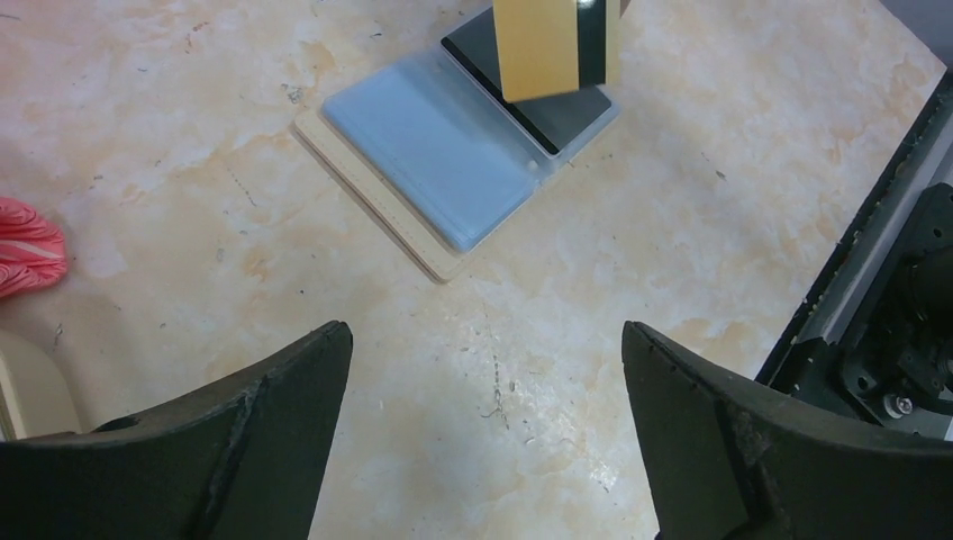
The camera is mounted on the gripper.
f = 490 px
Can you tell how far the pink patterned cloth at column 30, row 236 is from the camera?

In camera coordinates, the pink patterned cloth at column 30, row 236 has a depth of 167 mm.

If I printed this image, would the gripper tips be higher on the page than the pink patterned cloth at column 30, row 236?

No.

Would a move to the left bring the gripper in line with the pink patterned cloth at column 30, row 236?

yes

